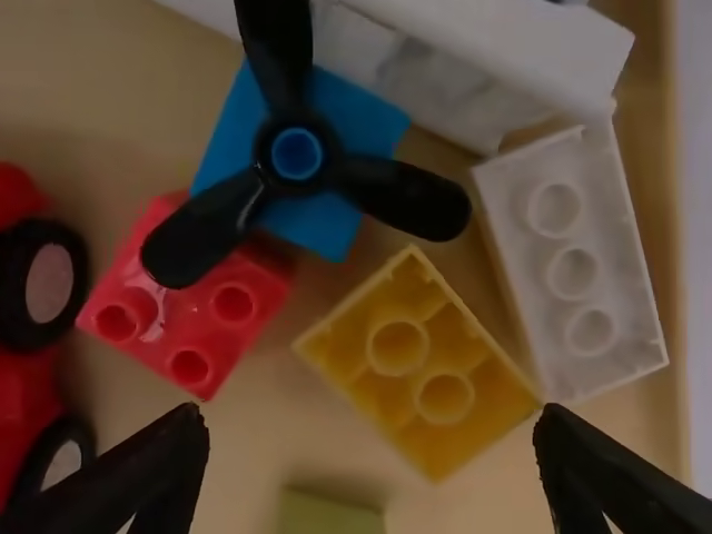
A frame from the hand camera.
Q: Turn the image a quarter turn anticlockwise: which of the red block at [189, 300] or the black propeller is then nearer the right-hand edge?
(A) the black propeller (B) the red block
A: B
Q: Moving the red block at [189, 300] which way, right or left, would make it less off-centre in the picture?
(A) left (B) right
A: B
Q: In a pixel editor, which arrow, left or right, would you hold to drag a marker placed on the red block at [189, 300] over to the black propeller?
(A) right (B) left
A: A
